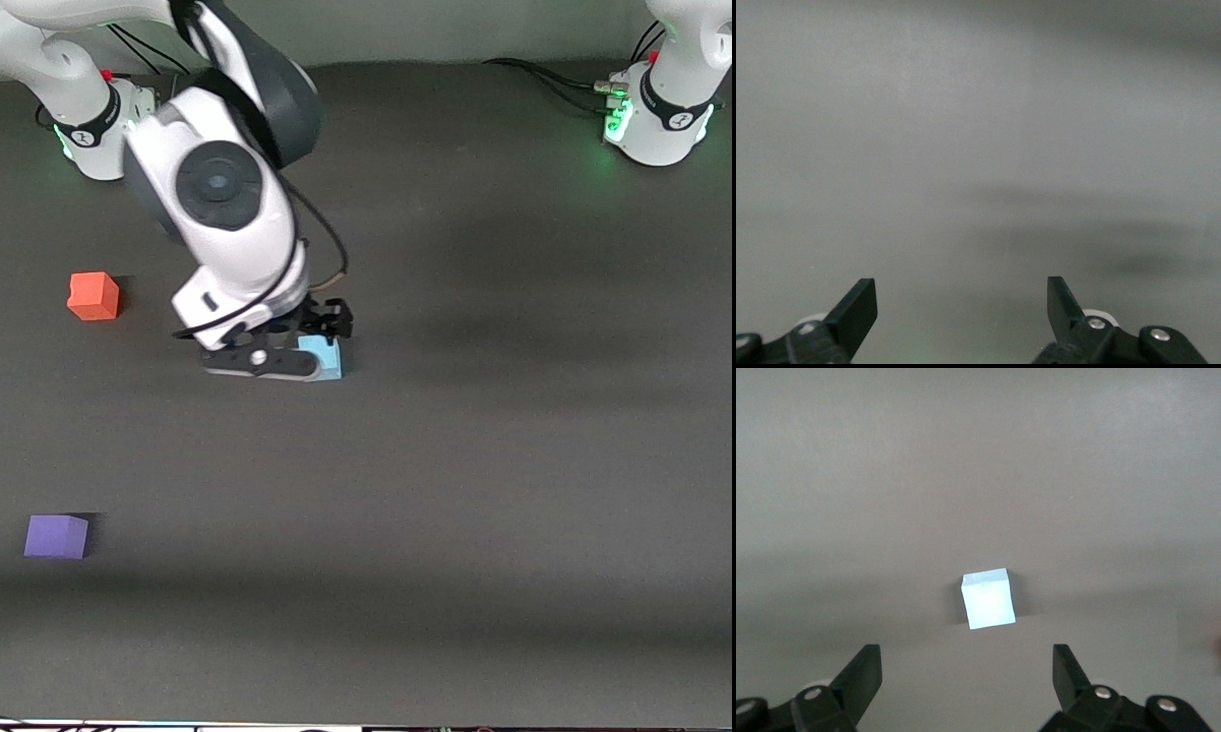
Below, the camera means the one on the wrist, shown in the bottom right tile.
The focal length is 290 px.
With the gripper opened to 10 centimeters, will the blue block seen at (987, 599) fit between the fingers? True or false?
true
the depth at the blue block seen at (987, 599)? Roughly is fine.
roughly 37 centimeters
